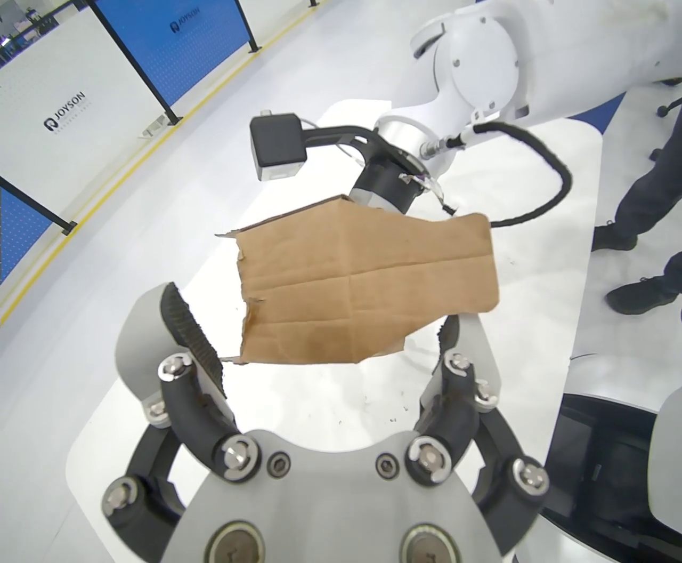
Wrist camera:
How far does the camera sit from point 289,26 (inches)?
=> 117.7 inches
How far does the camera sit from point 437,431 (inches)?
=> 2.7 inches
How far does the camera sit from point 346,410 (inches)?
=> 12.8 inches
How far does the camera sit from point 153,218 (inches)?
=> 68.7 inches
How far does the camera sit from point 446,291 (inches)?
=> 4.3 inches
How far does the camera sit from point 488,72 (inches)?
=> 7.4 inches
